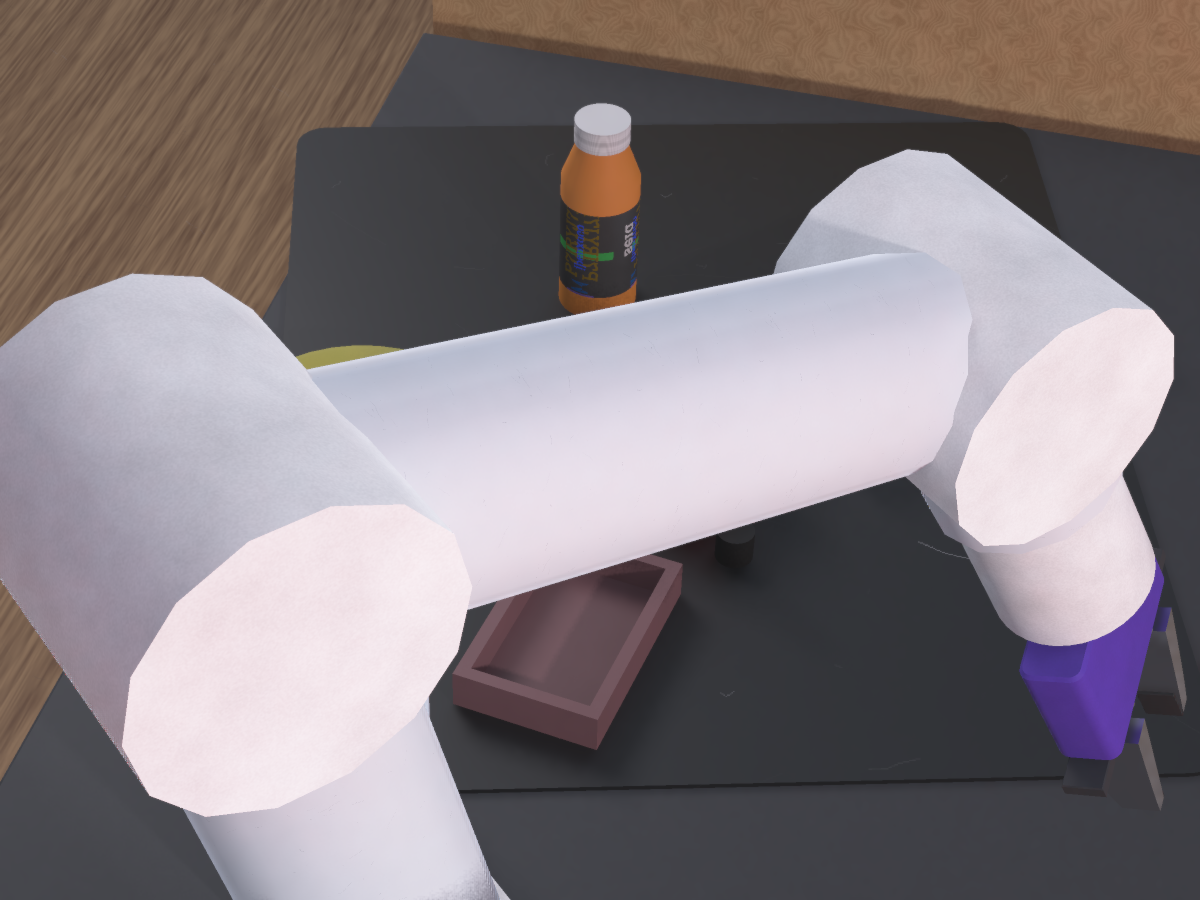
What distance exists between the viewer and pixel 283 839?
2.135 ft

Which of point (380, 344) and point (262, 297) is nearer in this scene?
point (380, 344)

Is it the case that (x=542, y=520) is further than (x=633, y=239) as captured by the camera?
No

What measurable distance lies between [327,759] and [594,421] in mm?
117

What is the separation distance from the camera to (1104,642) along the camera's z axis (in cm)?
90.8

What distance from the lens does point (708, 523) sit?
70.4cm

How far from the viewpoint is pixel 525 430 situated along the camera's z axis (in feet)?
2.099

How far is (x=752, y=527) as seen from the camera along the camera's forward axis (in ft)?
4.000

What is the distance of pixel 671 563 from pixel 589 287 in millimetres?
217

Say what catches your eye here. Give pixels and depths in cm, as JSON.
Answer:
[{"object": "bottle", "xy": [599, 213], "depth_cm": 131.8}]

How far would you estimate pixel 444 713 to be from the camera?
114.5 centimetres

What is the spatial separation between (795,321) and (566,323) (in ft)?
0.248

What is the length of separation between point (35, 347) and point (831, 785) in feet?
1.974

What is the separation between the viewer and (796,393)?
0.711 m

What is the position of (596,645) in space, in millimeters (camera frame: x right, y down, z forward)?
(-2, 93, 1176)

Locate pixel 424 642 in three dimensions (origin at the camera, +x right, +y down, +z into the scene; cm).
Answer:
(-4.3, 4.7, 60.2)

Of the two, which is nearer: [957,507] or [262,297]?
[957,507]

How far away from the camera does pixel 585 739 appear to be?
112.9 centimetres
